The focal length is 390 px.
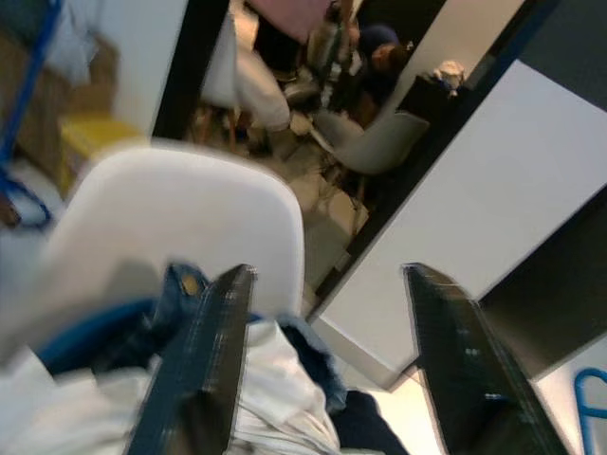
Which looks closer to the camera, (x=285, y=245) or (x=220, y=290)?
(x=220, y=290)

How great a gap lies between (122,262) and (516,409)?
43.6cm

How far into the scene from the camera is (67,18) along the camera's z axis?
102.8cm

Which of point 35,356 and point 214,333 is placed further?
point 35,356

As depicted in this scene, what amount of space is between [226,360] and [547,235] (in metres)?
1.077

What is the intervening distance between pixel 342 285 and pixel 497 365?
1.124 meters

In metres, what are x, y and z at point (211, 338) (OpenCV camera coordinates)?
(-0.018, 0.022, 0.076)

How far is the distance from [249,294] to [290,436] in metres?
0.205

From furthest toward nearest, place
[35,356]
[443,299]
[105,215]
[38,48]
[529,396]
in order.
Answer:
[38,48] > [105,215] > [35,356] > [443,299] > [529,396]

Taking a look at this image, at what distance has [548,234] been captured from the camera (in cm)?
95.4

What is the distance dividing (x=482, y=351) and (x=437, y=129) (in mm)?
1004

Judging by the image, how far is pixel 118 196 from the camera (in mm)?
402

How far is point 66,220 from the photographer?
38.9cm

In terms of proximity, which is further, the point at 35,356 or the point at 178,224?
the point at 178,224

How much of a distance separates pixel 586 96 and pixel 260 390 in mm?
940

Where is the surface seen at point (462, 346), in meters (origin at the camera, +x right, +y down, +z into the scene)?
(0.031, 0.023, 0.076)

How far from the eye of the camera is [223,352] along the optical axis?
0.244 ft

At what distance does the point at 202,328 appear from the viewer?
7.9 centimetres

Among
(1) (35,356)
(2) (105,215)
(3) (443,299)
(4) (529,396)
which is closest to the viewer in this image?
(4) (529,396)

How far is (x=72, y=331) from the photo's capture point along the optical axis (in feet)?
1.091

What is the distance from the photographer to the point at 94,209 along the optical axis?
0.396 metres

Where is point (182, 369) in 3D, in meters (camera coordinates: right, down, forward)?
(-0.023, 0.026, 0.071)

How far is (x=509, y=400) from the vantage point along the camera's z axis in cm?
6.6
